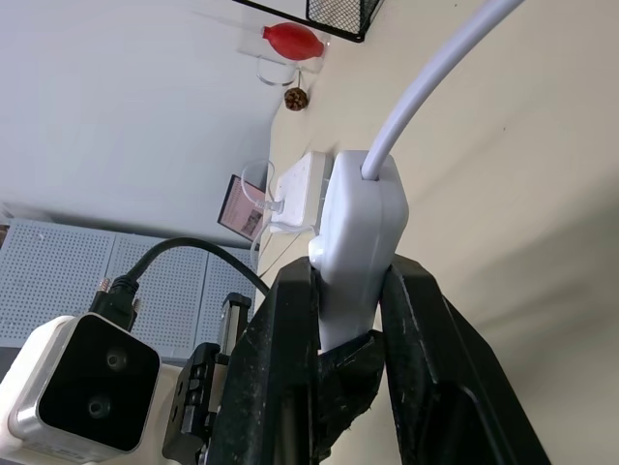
The actual distance between the switch at pixel 361,232 and the spot at pixel 196,358 is close to 11.6 cm.
Of the switch at pixel 361,232 and the spot at pixel 570,398, the one in front from the camera's view is the switch at pixel 361,232.
The camera is separated from the spot at pixel 597,185 by 14.1 cm.
The camera's distance to the spot at pixel 572,206 is greater than its distance to the spot at pixel 417,93 by 8.1 cm.
Between the spot at pixel 196,358 and the spot at pixel 395,256, the more distant from the lens is the spot at pixel 196,358.
